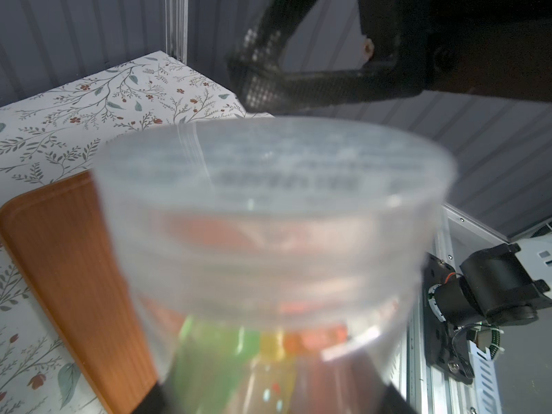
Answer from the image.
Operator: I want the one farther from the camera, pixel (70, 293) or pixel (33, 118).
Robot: pixel (33, 118)
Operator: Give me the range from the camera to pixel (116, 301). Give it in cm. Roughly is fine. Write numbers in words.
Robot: twenty-six centimetres
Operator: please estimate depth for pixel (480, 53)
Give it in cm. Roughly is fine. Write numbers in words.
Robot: eight centimetres
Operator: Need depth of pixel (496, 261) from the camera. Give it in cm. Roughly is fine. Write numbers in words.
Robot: thirty-two centimetres
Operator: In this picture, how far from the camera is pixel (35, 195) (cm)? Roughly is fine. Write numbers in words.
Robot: twenty-nine centimetres
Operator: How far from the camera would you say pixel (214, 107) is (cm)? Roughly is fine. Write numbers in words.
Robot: fifty-three centimetres
